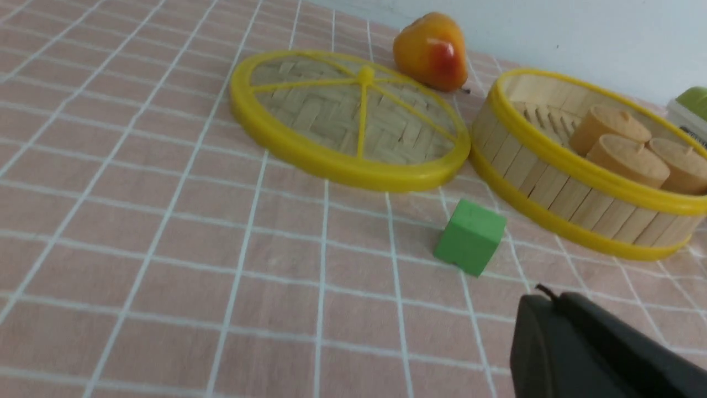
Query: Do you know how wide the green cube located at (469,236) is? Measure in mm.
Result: Roughly 35 millimeters
